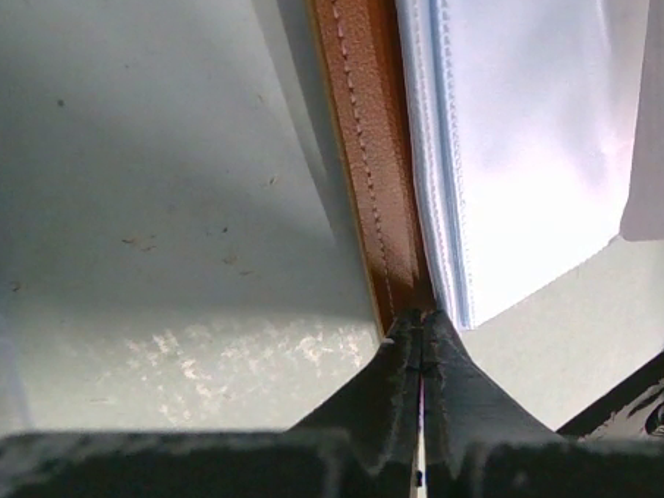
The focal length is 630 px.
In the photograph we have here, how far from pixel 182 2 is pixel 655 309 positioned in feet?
0.71

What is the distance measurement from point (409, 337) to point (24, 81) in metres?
0.08

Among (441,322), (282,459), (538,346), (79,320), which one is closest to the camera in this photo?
(282,459)

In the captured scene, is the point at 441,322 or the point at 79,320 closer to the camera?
the point at 79,320

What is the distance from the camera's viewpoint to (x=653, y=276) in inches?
8.47

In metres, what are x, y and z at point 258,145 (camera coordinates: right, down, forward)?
(-0.012, -0.017, 0.107)

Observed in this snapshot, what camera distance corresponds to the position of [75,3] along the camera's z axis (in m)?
0.08

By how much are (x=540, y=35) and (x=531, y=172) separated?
30 millimetres

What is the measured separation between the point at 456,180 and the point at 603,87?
4.2cm

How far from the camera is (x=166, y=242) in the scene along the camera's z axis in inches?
4.29

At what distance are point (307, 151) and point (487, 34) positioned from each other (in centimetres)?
3.7

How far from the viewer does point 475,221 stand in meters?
0.13

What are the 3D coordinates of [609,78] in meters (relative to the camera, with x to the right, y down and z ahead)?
(0.059, -0.037, 0.128)

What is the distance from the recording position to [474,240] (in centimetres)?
13.3

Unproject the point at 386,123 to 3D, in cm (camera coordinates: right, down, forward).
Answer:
(1.0, -2.2, 11.1)

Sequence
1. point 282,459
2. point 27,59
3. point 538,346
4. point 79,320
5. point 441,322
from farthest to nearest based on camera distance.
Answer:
point 538,346 → point 441,322 → point 79,320 → point 27,59 → point 282,459

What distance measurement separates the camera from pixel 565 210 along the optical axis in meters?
0.14

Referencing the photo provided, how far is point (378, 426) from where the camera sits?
0.08 meters

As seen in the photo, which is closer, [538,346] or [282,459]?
[282,459]

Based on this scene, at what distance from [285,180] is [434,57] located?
0.03 metres

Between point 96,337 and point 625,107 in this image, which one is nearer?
point 96,337

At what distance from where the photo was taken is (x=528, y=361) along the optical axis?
0.20m

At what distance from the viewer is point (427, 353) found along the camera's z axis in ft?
0.37
